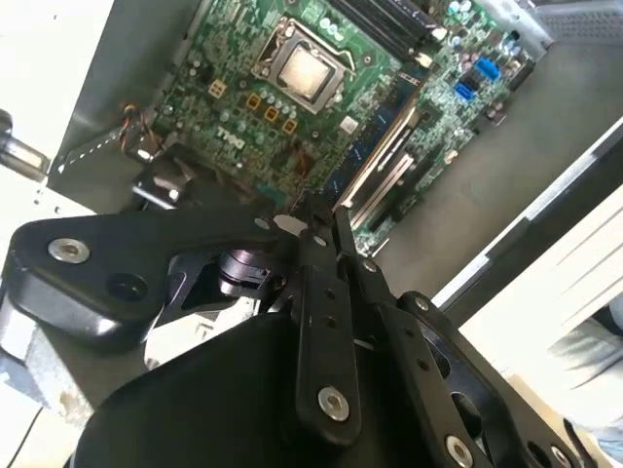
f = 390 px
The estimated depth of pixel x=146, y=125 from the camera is 0.305 m.
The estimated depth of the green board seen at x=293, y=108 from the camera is 0.336 m.
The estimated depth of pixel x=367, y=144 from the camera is 0.151 m.
